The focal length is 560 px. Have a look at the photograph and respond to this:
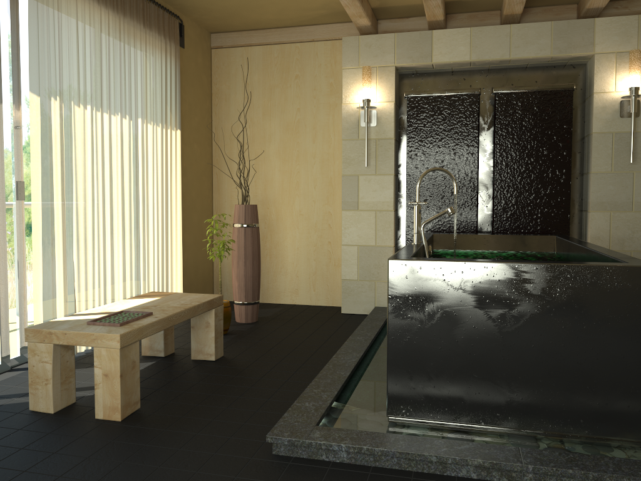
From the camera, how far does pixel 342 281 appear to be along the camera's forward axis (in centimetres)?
494

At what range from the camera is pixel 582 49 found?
4357 mm

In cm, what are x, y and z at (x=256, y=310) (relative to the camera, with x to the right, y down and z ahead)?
(-53, 65, 461)

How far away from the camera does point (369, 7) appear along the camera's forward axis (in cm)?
463

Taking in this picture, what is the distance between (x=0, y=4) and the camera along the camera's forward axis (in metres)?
3.24

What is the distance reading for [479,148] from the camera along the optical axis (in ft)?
15.3

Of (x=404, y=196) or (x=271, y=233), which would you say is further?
(x=271, y=233)

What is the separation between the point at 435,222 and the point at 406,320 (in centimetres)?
243

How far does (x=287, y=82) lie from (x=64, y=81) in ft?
7.58

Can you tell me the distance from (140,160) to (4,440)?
241 cm

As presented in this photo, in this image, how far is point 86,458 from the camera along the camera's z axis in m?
2.16

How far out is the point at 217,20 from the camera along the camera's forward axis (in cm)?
511

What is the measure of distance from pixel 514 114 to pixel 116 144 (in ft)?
10.2

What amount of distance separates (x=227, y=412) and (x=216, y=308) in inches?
37.6

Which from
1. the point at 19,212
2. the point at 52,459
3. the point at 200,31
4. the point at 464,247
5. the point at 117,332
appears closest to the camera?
the point at 52,459

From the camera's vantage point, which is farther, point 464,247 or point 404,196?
point 404,196

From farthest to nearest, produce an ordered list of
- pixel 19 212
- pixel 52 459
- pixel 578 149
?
pixel 578 149 → pixel 19 212 → pixel 52 459

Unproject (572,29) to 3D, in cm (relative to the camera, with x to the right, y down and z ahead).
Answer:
(198, -160, 437)

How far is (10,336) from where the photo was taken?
3353mm

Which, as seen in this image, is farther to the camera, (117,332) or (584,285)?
(117,332)

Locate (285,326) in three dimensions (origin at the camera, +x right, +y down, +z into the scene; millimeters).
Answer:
(-278, 757, 4447)

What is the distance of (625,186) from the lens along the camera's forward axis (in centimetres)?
433

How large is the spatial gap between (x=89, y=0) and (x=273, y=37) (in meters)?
2.01
